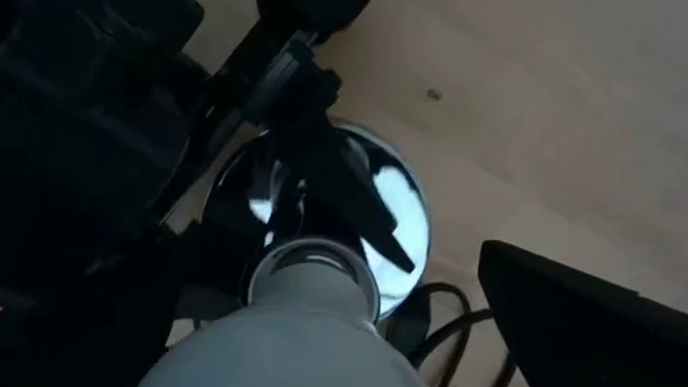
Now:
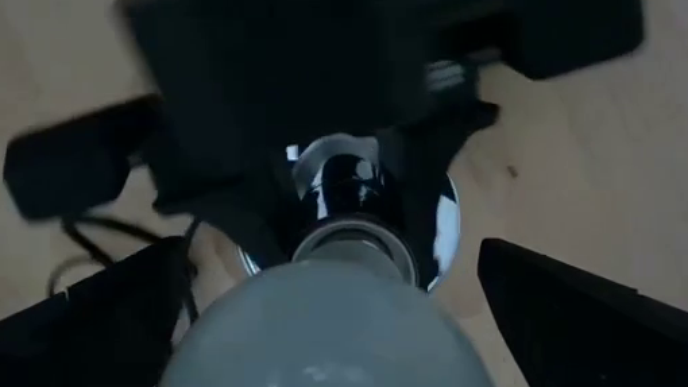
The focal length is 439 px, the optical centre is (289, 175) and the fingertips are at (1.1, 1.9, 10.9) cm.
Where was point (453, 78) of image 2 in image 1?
[292, 65]
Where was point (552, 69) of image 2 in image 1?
[346, 13]
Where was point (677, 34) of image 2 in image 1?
out of view
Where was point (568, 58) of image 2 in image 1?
out of view
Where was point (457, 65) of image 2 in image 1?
[287, 54]
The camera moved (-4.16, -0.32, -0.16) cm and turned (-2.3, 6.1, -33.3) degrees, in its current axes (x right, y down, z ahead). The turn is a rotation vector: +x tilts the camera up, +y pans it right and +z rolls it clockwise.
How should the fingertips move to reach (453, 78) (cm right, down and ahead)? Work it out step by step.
Same point in image 1: (292, 65)
Lens distortion: small
Without the rotation = (292, 65) rotated by (2.3, -6.1, 33.3) degrees = (313, 54)
Parallax in x = 313 − 453 = -140 px
Pixels from centre = 313 − 289 = 24 px
Depth = (focal length × move right − pixels from centre × move ahead) / parallax = (439 × (-4.16) − 24 × (-0.16)) / (-140) = (-1826.24 − (-3.84)) / (-140) = -1822.4 / (-140) = 13.0 cm
Right of the camera = (x − centre x) × depth / focal length = (453 − 289) × 13.0 / 439 = 4.9 cm
Down from the camera = (y − centre y) × depth / focal length = (78 − 175) × 13.0 / 439 = -2.9 cm
Offset = (right, down, depth) − fingertips = (4.9, -2.9, 13.0) − (1.1, 1.9, 10.9) = (3.8, -4.8, 2.1) cm
Is that point where the fingertips would close? no
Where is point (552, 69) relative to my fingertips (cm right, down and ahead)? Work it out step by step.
Same point in image 1: (346, 13)
Lens distortion: small
Without the rotation = (346, 13) rotated by (2.3, -6.1, 33.3) degrees = (386, 42)
Parallax in x = 386 − 552 = -166 px
Pixels from centre = 386 − 289 = 97 px
Depth = (focal length × move right − pixels from centre × move ahead) / parallax = (439 × (-4.16) − 97 × (-0.16)) / (-166) = (-1826.24 − (-15.52)) / (-166) = -1810.72 / (-166) = 10.9 cm
Right of the camera = (x − centre x) × depth / focal length = (552 − 289) × 10.9 / 439 = 6.5 cm
Down from the camera = (y − centre y) × depth / focal length = (69 − 175) × 10.9 / 439 = -2.6 cm
Offset = (right, down, depth) − fingertips = (6.5, -2.6, 10.9) − (1.1, 1.9, 10.9) = (5.4, -4.5, 0.0) cm
Is that point where the fingertips would close? no
